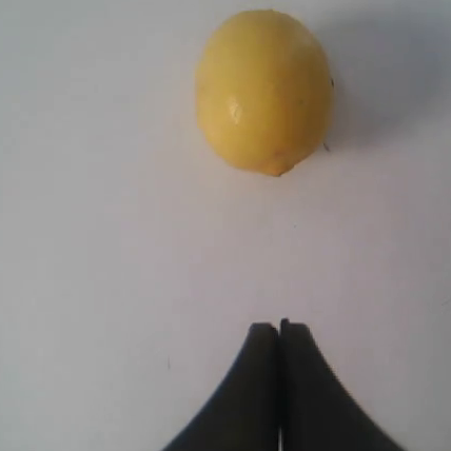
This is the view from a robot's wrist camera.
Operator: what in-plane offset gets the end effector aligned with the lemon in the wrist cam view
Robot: 0.4 centimeters left / 5.0 centimeters up
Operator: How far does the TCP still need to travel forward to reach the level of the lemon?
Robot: 9.9 centimeters
